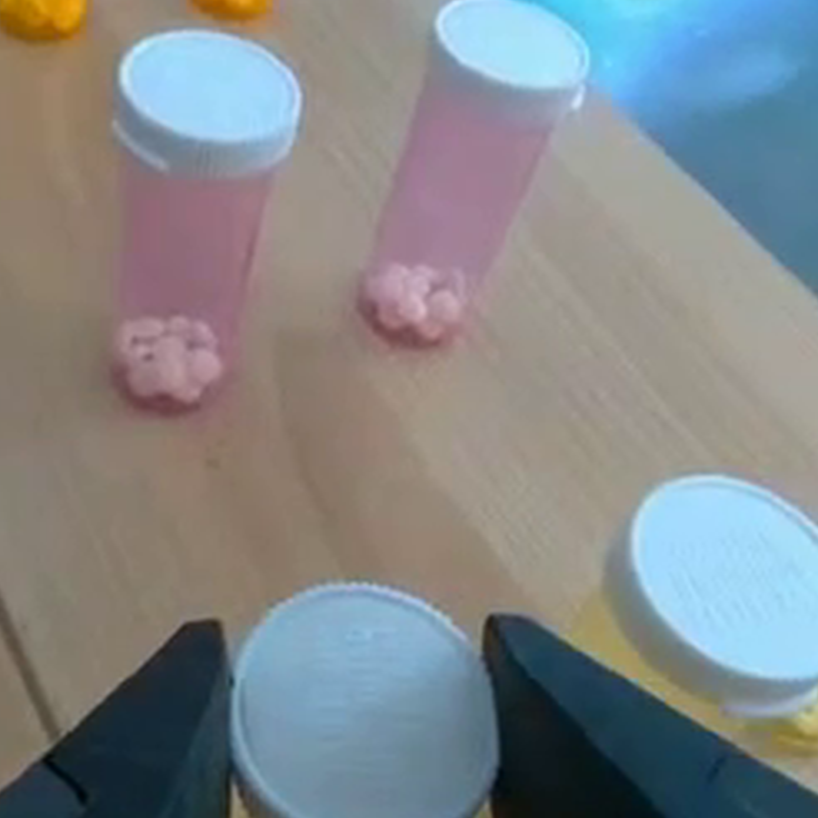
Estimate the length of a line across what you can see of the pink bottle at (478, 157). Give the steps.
Real span ≈ 6.4 cm
Opposite edges: (425, 344), (523, 5)
Span in the image = √((523 - 425)² + (344 - 5)²) = 353 px
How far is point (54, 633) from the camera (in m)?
0.167
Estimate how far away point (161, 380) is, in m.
0.192
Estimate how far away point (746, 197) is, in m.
2.007
